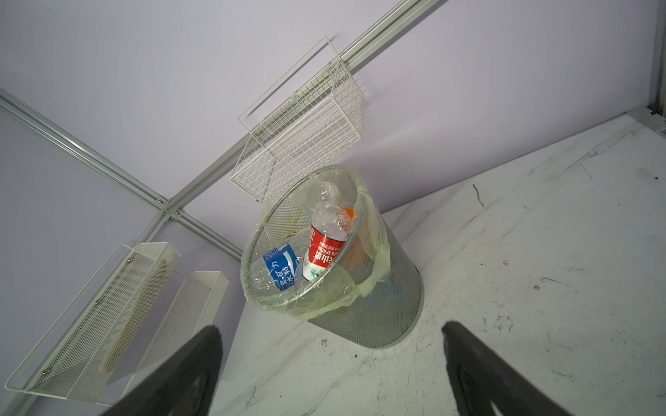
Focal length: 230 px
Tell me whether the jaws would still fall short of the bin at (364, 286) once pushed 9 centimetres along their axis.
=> Yes.
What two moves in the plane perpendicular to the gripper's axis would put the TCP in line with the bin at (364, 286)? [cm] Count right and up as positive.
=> [4.7, -13.8]
